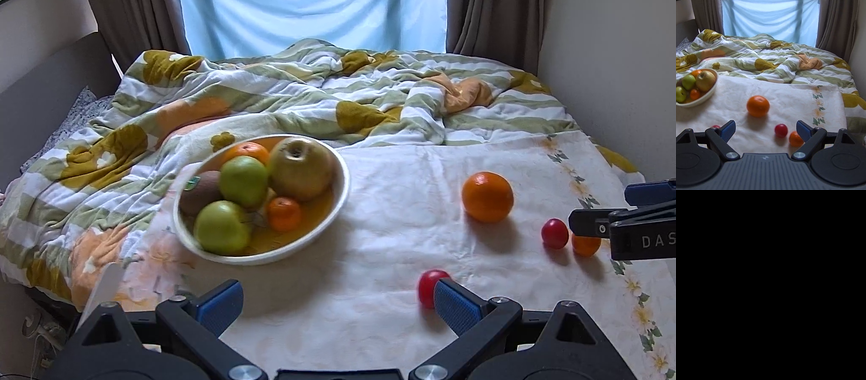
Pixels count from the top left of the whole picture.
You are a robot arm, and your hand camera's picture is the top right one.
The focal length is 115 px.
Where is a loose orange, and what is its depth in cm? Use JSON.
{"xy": [757, 105], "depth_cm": 27.0}
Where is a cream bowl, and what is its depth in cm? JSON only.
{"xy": [713, 91], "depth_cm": 33.3}
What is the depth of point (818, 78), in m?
0.716
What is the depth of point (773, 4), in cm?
108.7
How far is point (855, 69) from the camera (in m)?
0.858
